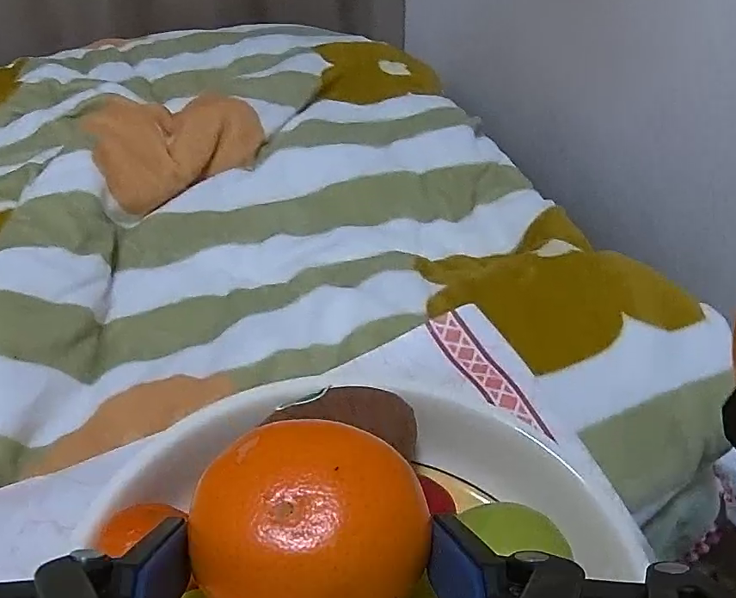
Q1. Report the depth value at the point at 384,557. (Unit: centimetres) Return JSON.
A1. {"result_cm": 13}

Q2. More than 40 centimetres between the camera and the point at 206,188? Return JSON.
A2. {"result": true}

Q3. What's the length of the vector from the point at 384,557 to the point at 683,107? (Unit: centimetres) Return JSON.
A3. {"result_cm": 73}

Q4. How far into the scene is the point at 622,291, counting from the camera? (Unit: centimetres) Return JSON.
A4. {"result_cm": 47}

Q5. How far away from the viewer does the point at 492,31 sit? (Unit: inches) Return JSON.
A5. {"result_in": 38}

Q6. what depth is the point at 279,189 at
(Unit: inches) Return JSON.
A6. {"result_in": 28}

